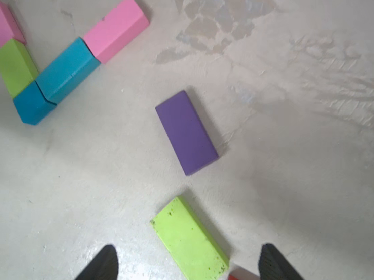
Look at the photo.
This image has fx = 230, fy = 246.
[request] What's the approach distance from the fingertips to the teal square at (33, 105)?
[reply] 14.5 cm more.
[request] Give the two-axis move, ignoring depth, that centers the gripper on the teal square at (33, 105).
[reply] Just 15.3 cm to the left and 1.1 cm up.
